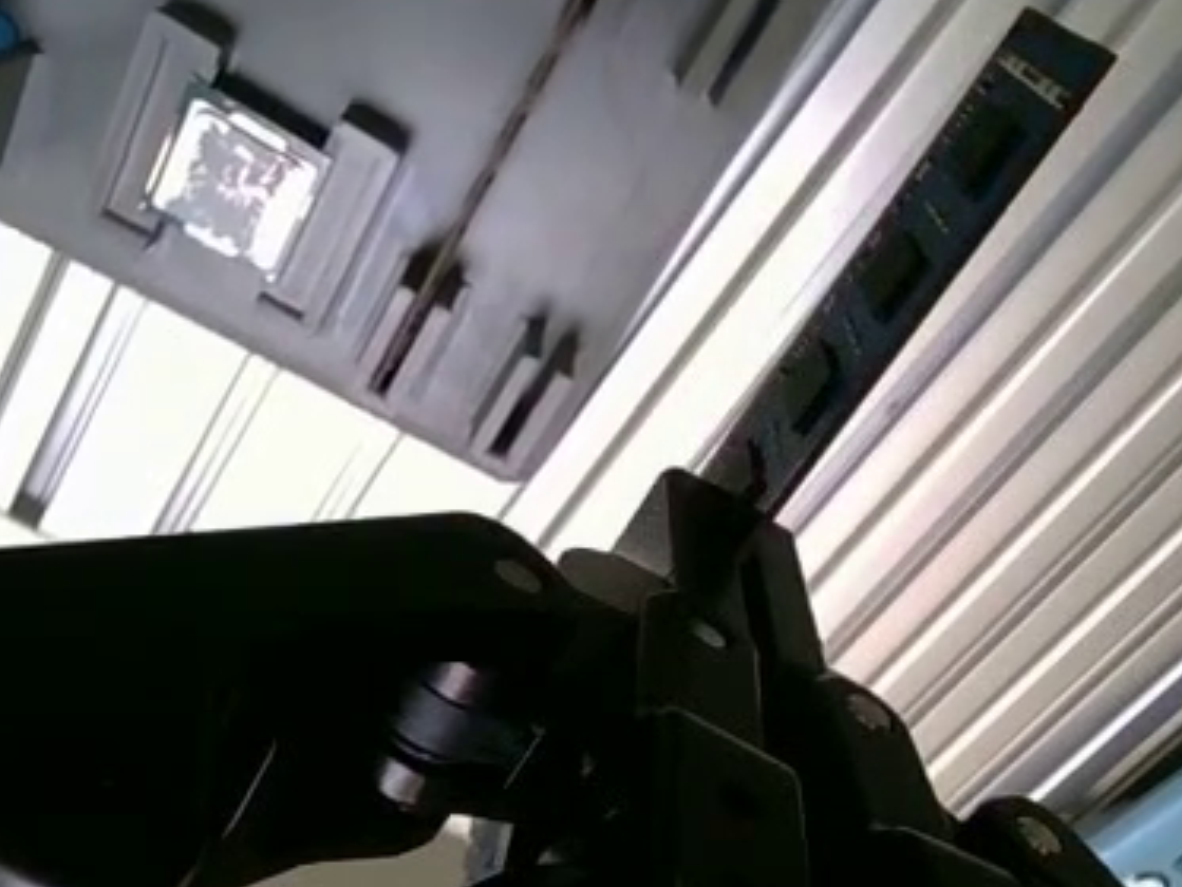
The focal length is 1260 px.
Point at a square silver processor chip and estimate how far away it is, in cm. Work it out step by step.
Position in the image: (232, 182)
Opposite edges: (165, 146), (306, 217)
Apparent span = sqrt((306 - 165)**2 + (217 - 146)**2) = 158 px
Real span ~ 3.7 cm
Depth = focal length * real span / apparent span = 1260 * 3.7 / 158 = 29.5 cm
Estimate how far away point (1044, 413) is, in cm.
36.2
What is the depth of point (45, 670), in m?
0.08
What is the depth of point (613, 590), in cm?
12.6
